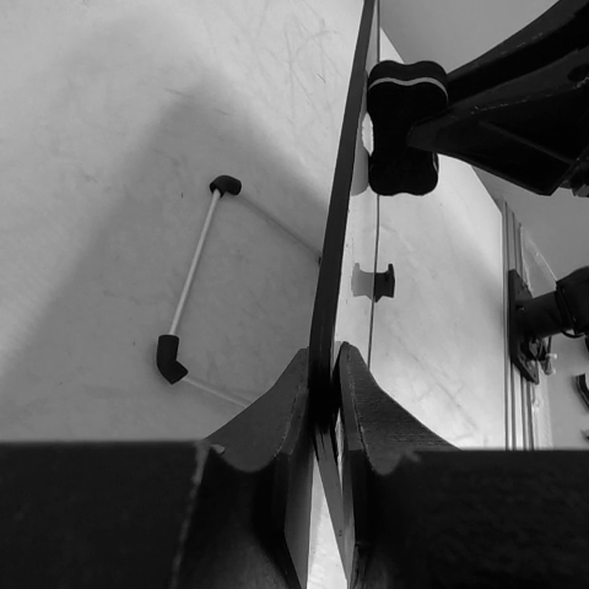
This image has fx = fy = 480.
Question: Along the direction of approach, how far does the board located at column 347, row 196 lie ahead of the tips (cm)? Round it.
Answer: 4

